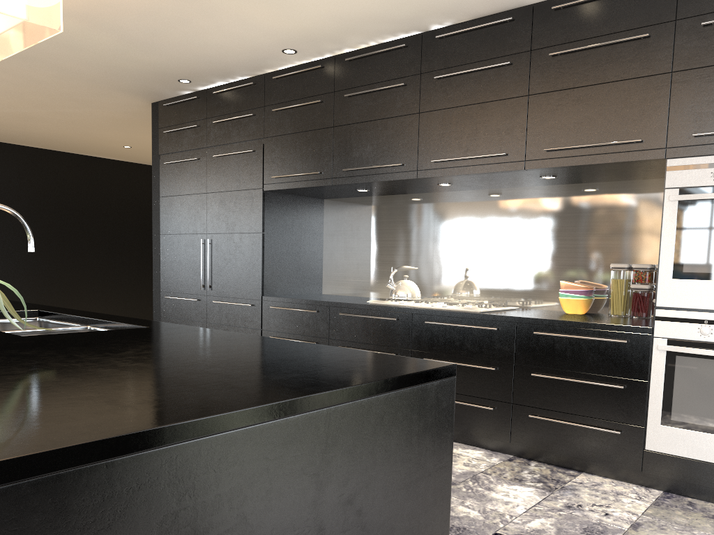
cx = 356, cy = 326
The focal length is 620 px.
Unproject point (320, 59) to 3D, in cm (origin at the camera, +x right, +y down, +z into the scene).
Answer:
(-26, -188, 433)

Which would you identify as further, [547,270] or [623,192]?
[547,270]

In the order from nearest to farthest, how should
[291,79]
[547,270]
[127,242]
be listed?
[547,270] → [291,79] → [127,242]

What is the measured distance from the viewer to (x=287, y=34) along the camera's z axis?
389cm

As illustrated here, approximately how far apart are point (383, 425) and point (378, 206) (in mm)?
3792

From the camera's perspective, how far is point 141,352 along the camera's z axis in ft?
5.21

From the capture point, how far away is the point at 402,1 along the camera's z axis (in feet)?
11.0

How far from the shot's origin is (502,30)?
3.43m

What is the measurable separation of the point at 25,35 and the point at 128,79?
3002 millimetres

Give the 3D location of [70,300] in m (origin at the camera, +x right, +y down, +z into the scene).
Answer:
(-4.06, -0.37, 8.74)

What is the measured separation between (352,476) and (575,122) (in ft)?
8.70

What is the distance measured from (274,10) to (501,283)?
7.38 ft

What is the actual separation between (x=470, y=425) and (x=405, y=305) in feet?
2.96

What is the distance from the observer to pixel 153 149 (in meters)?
5.72

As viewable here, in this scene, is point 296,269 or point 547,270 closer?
point 547,270

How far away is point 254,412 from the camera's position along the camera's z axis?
1.03m

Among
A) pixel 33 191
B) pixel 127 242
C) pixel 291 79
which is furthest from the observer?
pixel 127 242

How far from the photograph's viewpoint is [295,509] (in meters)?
1.13

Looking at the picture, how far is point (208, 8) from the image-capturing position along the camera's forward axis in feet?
11.5

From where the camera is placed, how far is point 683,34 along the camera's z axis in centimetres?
287

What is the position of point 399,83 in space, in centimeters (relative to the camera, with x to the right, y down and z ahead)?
(27, -154, 389)

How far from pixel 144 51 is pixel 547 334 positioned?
3.31m

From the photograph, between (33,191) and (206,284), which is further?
(33,191)
